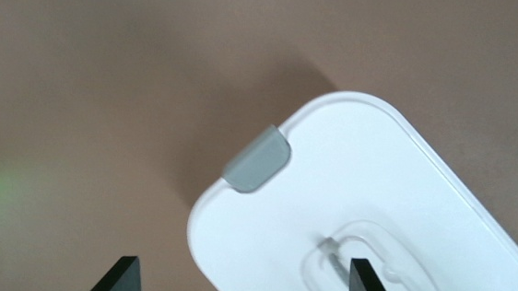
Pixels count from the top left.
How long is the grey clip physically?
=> 6.6cm.
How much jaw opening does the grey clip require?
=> 3.6cm.
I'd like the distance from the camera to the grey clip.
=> 31.1cm.
